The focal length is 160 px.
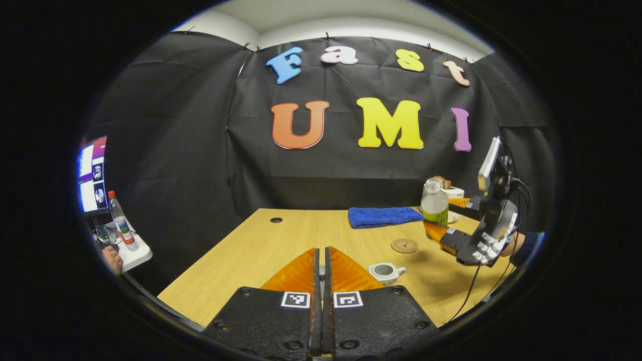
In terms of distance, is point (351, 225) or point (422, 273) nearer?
point (422, 273)

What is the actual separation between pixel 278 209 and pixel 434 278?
72.4cm

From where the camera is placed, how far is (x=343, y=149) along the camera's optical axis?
2.376 feet

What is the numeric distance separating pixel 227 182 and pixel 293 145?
42.8cm

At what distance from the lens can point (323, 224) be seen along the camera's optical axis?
0.603m

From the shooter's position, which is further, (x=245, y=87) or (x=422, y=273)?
(x=245, y=87)

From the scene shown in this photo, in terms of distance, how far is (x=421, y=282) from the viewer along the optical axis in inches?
9.40

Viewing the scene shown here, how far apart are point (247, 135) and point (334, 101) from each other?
496mm

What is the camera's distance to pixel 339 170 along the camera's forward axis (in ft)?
2.403

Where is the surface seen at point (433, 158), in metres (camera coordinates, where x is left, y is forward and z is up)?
(-0.570, 0.655, 0.139)

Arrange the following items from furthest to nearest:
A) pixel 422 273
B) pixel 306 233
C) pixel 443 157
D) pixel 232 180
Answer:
pixel 232 180 > pixel 443 157 > pixel 306 233 > pixel 422 273

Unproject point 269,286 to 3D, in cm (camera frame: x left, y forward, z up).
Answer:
(3.2, 7.7, -7.4)

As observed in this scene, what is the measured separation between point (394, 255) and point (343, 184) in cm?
43.9

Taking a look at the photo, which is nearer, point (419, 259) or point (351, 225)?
point (419, 259)

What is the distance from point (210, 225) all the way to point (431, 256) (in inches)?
36.66

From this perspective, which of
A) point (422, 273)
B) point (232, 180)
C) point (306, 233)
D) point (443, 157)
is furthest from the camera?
point (232, 180)

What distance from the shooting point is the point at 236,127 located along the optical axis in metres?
0.747

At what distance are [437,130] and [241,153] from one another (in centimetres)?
105.4

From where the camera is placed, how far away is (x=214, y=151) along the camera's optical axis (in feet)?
2.254

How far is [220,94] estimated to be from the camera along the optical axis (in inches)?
25.81

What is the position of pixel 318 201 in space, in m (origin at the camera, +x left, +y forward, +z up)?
(0.009, 0.764, -0.103)

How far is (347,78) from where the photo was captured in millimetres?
683

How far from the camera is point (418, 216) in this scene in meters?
0.576
